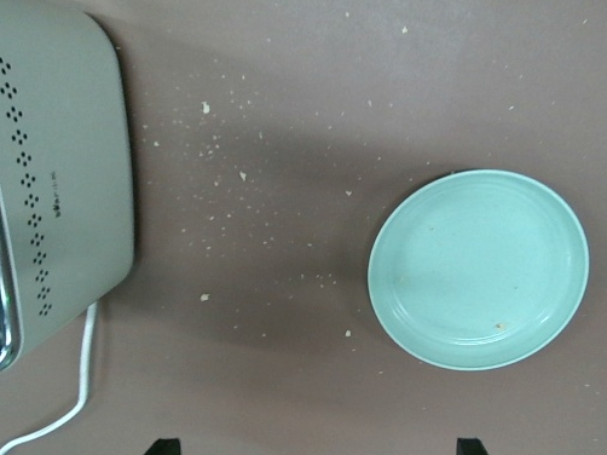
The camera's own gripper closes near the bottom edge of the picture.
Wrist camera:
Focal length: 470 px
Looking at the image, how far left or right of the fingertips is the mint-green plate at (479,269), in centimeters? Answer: 13.3 cm right.
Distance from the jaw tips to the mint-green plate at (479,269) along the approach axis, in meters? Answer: About 0.286 m.
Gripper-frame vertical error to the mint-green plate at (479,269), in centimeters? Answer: 3.9 cm up.
